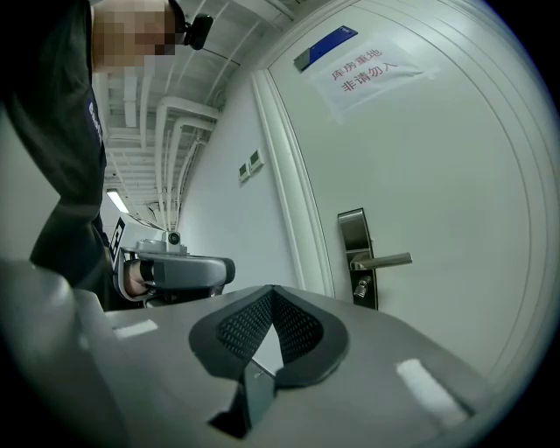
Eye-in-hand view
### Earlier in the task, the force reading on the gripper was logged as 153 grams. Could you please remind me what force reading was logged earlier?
153 grams

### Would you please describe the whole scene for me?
A pale door with a lever and a paper sign with red Chinese writing stands on the right of an indoor corridor. On the left, a person in dark clothing with a device on their head has a hand at a grey device. White pipes and a light can be seen along the ceiling.

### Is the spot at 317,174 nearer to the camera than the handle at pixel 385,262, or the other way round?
the handle at pixel 385,262

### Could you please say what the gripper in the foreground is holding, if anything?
It isn't holding anything

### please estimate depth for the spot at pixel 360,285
30.7 cm

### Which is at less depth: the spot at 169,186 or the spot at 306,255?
the spot at 306,255

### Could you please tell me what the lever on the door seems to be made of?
Metal

